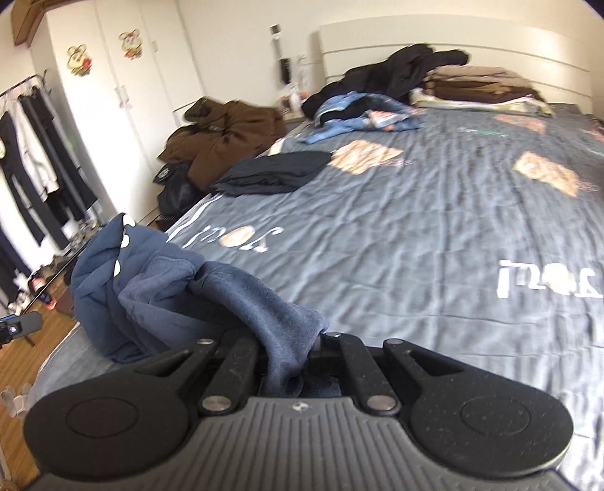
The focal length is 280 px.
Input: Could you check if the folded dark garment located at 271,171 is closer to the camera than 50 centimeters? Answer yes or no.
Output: No.
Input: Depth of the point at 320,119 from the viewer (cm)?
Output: 96.4
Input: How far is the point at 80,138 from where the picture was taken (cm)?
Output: 122.9
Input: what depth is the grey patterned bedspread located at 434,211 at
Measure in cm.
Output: 45.3
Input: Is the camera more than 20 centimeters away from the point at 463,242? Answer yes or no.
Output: Yes.
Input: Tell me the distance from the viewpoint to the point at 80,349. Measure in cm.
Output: 35.4
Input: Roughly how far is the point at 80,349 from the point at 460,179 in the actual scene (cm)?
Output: 81.5
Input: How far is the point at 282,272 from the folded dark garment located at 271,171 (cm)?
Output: 34.2
